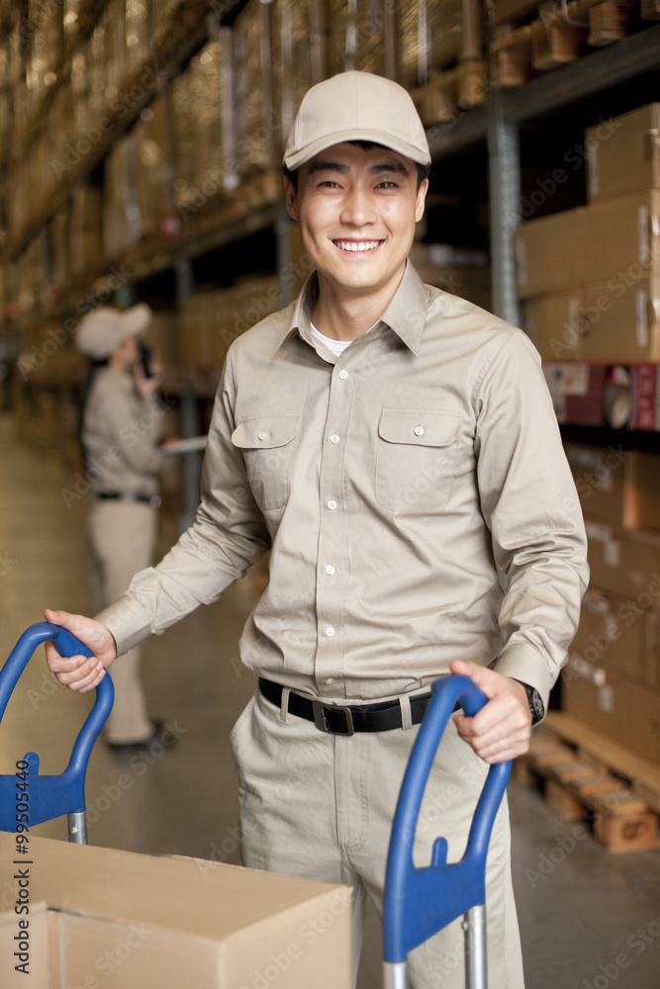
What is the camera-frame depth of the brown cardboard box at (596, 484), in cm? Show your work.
Opposite edges: (601, 448), (601, 522)
Physical size across the view: about 25.9 cm
Apparent size = 522 - 448 = 74 px
Focal length: about 990 px
Depth = focal length * physical size / apparent size = 990 * 25.9 / 74 = 346.5 cm
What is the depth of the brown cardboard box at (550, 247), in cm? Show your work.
Opposite edges: (584, 207), (519, 297)
Physical size across the view: about 38.3 cm
Apparent size = sqrt((584 - 519)^2 + (297 - 207)^2) = 111 px
Depth = focal length * physical size / apparent size = 990 * 38.3 / 111 = 341.6 cm
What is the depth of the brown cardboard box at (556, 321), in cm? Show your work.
Opposite edges: (553, 294), (553, 361)
Physical size across the view: about 23.5 cm
Apparent size = 361 - 294 = 67 px
Depth = focal length * physical size / apparent size = 990 * 23.5 / 67 = 347.2 cm
